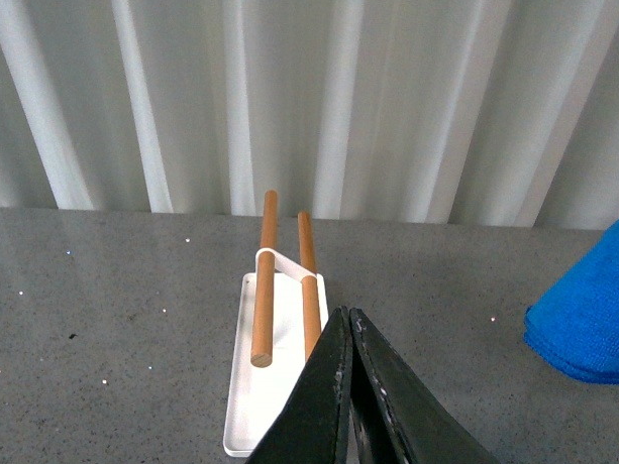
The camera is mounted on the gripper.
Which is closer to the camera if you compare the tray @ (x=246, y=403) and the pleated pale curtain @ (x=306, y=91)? It's the tray.
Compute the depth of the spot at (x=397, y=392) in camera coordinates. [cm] I'd say 6.9cm.
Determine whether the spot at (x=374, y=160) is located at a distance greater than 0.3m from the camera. Yep
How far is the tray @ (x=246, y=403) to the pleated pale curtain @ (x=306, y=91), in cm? They're about 44.7cm apart.
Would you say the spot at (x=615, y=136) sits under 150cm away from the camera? Yep
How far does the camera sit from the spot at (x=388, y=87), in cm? The depth is 60.4cm.
